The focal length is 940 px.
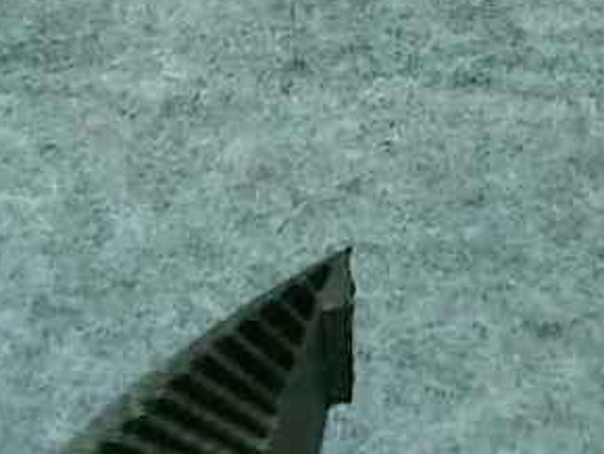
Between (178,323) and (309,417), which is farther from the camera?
(178,323)

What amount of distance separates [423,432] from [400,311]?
20mm

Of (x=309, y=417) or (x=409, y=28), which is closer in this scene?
(x=309, y=417)

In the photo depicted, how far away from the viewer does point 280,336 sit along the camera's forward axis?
11.0 centimetres

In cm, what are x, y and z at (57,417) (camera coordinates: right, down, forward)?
(-4.2, 3.3, 17.5)

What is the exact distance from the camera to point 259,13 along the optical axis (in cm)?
18.4

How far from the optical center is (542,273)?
15.8 centimetres

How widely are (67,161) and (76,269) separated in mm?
22

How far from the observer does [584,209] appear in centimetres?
15.9

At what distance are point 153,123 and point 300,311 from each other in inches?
3.07

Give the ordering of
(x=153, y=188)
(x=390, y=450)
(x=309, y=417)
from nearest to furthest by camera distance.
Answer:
1. (x=309, y=417)
2. (x=390, y=450)
3. (x=153, y=188)

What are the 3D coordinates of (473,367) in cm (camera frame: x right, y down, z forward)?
(2.9, 2.3, 15.8)

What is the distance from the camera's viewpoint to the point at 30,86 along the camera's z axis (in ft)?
0.634

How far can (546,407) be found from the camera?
15.3 cm

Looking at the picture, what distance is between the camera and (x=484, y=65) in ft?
0.557

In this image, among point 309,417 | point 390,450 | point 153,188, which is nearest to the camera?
point 309,417

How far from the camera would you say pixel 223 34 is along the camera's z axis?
18.5cm

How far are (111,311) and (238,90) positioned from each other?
0.153ft

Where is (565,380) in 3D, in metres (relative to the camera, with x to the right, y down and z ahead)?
(0.043, 0.025, 0.154)

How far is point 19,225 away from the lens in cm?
18.6

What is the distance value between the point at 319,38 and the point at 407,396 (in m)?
0.069
